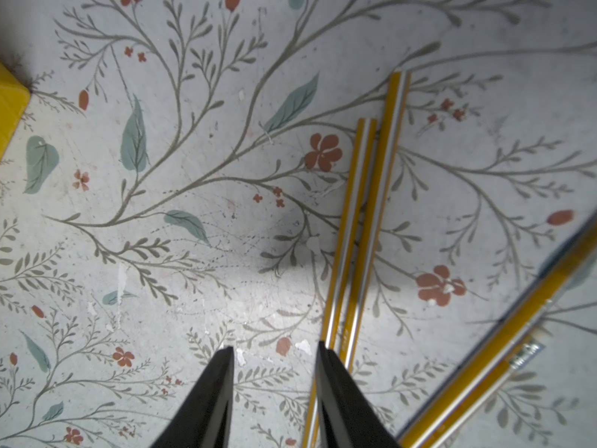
[request] pixel (295,266) further than 2.5 inches from cam
a) No b) Yes
[reply] b
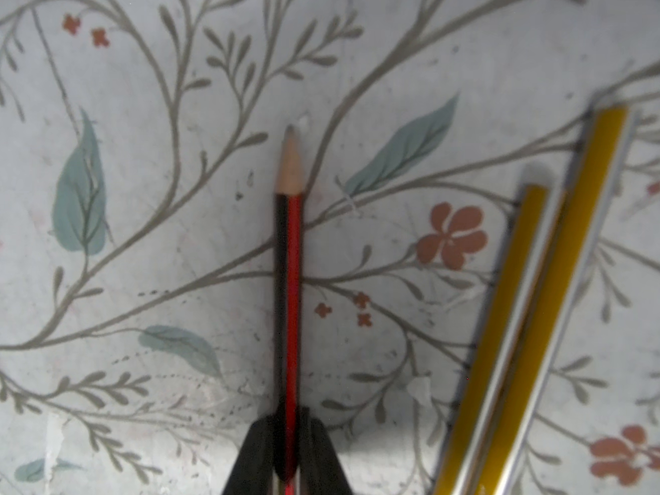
[request] pixel (377,447) further than 4.9 inches from cam
a) No b) Yes
[reply] a
